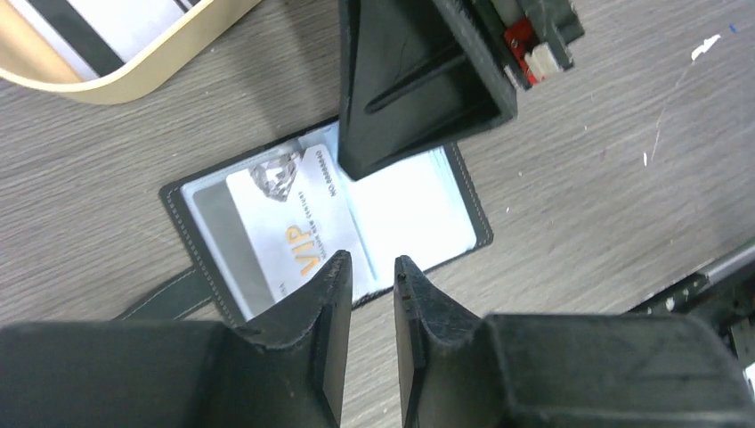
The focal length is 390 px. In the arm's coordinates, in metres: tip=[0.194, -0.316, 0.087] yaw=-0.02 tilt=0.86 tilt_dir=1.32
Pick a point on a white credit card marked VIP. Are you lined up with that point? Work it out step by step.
White credit card marked VIP: pixel (289, 201)
Spot straight below the gripper: (342, 244)
Gap right in the picture ≈ -0.027 m
Gap up in the picture ≈ 0.023 m
Picture right, in the arm's axes = (cos(yaw), sin(yaw)) = (cos(-0.02), sin(-0.02)) = (1.000, -0.020)
Picture up, in the arm's axes = (-sin(yaw), cos(yaw)) = (0.020, 1.000)
Move = gap right × picture right + gap up × picture up = -0.027 × (1.000, -0.020) + 0.023 × (0.020, 1.000) = (-0.027, 0.024) m
New position = tip + move = (0.194, -0.316) + (-0.027, 0.024) = (0.167, -0.292) m
Length of the move = √((-0.027)² + 0.024²) = 0.036 m
Lined up (within 0.02 m)? 0.036 ≥ 0.02, so no
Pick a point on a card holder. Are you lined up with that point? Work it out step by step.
Card holder: pixel (198, 287)
Spot straight below the gripper: (342, 244)
Gap right in the picture ≈ -0.075 m
Gap up in the picture ≈ -0.021 m
Picture right, in the arm's axes = (cos(yaw), sin(yaw)) = (cos(-0.02), sin(-0.02)) = (1.000, -0.020)
Picture up, in the arm's axes = (-sin(yaw), cos(yaw)) = (0.020, 1.000)
Move = gap right × picture right + gap up × picture up = -0.075 × (1.000, -0.020) + (-0.021) × (0.020, 1.000) = (-0.075, -0.019) m
New position = tip + move = (0.194, -0.316) + (-0.075, -0.019) = (0.119, -0.335) m
Length of the move = √((-0.075)² + (-0.019)²) = 0.077 m
Lined up (within 0.02 m)? 0.077 ≥ 0.02, so no
